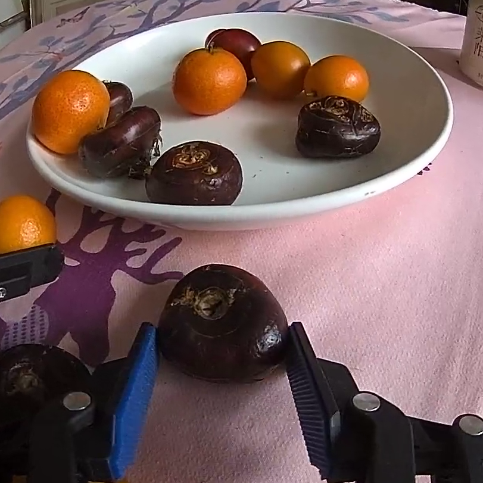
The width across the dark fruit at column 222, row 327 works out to forty-two millimetres.
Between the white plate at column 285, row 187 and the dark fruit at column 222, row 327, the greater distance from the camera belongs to the white plate.
